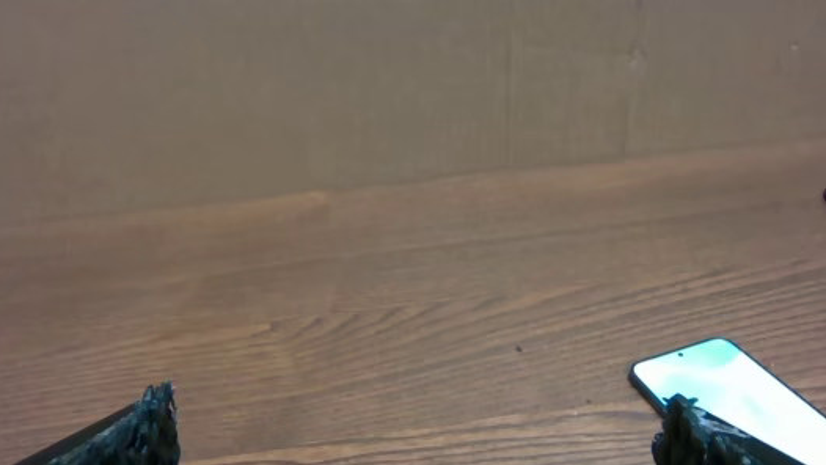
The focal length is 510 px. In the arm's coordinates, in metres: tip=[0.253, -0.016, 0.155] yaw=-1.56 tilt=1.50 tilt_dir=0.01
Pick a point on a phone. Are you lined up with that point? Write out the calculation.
Phone: pixel (709, 371)
Where the gripper would land, going straight down: below the image
Offset right in the image: about 0.165 m
Offset up in the image: about 0.164 m
Image right, in the arm's axes = (cos(yaw), sin(yaw)) = (cos(-1.56), sin(-1.56)) = (0.011, -1.000)
Image up, in the arm's axes = (-sin(yaw), cos(yaw)) = (1.000, 0.011)
Move = offset right * image right + offset up * image up = 0.165 * (0.011, -1.000) + 0.164 * (1.000, 0.011) = (0.166, -0.163) m
New position = tip + move = (0.253, -0.016) + (0.166, -0.163) = (0.419, -0.179) m
Length of the move = sqrt(0.166^2 + (-0.163)^2) = 0.233 m
Lined up (within 0.02 m)? 0.233 >= 0.02, so no
